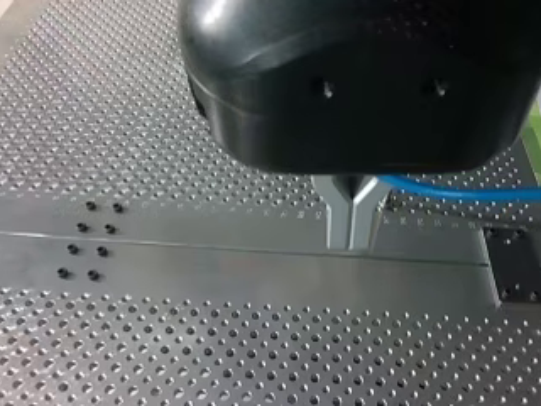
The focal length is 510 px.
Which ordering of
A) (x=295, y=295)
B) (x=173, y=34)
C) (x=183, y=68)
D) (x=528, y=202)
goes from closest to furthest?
(x=295, y=295) < (x=528, y=202) < (x=183, y=68) < (x=173, y=34)

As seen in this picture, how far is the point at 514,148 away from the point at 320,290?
1.152ft

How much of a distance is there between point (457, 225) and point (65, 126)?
508 millimetres

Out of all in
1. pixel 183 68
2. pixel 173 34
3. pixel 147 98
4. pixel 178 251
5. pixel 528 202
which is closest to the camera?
pixel 178 251

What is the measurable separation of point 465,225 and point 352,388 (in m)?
0.243

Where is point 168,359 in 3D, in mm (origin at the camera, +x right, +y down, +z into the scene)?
(-94, 144, 477)

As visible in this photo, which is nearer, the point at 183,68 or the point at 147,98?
the point at 147,98

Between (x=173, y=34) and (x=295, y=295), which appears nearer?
(x=295, y=295)

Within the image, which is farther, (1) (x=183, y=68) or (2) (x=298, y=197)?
(1) (x=183, y=68)

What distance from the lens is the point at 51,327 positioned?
50.0 centimetres

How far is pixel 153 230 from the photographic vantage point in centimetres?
57.6

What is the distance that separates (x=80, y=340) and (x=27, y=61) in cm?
47.2

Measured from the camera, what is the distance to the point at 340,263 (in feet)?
1.796

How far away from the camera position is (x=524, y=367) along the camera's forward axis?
46.7 centimetres

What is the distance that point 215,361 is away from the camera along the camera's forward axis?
0.476 m

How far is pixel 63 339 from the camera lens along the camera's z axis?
492 mm

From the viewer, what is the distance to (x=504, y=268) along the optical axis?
21.19 inches

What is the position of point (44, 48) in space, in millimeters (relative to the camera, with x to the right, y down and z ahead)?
(-335, -230, 804)

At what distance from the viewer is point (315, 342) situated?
486 mm

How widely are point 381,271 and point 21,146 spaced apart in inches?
18.29

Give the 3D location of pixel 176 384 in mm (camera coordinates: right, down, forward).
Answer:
(-83, 162, 461)

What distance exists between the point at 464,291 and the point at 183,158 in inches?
14.48

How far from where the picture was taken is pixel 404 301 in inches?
20.28
